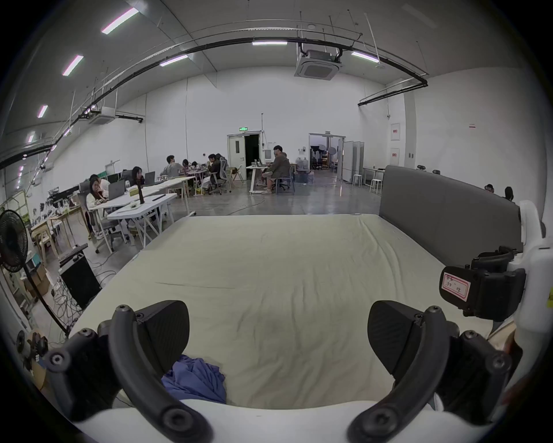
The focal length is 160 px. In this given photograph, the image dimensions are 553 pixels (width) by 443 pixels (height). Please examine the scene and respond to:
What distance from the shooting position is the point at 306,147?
654.7cm

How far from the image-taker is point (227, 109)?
5.746m

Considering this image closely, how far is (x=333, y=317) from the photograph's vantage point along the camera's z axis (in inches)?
19.56

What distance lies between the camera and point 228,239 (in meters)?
1.047

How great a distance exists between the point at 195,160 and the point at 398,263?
25.741ft

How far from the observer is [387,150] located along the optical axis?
21.114 ft

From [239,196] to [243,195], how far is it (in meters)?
0.130

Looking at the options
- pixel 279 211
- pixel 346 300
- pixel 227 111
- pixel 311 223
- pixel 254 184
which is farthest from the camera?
pixel 227 111

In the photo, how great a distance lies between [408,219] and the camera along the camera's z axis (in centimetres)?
100.4

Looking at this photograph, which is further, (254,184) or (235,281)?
(254,184)

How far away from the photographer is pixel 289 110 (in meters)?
5.912

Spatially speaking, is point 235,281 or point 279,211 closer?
point 235,281

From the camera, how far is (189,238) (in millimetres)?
1062

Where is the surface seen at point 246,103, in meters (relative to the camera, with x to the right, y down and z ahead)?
(-1.272, -5.015, 5.706)

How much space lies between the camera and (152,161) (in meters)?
6.296

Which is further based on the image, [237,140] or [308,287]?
[237,140]

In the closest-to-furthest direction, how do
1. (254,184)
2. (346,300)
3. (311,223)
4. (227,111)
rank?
(346,300)
(311,223)
(254,184)
(227,111)

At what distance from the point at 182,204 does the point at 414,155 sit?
366.34 inches

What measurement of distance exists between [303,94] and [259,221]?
23.168ft

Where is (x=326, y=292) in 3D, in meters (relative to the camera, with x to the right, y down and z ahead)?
(0.202, 0.290, 0.612)

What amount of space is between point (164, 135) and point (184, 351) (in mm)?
8726

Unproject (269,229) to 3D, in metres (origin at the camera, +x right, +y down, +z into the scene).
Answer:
(-0.051, 0.055, 1.197)

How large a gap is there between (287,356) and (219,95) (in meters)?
8.180
